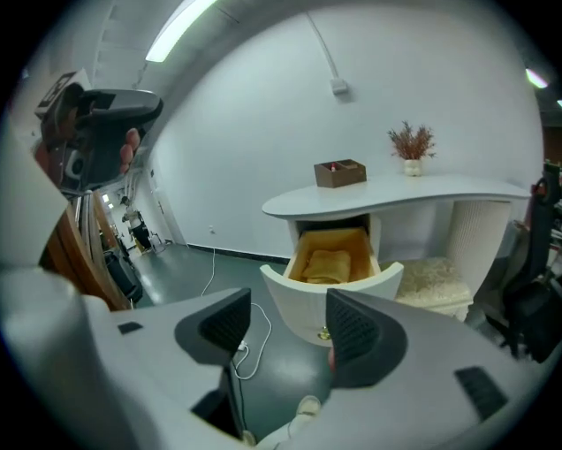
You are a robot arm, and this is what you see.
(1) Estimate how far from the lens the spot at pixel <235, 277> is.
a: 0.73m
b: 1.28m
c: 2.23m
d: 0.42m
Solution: b
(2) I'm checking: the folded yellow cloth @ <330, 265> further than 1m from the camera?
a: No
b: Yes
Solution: a
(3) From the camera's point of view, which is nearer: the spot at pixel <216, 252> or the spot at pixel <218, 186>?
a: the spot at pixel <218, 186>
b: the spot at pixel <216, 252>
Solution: a
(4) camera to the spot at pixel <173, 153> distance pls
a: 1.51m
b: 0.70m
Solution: a
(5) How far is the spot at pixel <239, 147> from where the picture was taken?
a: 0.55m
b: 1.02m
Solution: b
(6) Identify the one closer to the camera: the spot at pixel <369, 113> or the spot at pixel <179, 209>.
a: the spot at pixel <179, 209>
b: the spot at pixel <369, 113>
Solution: b
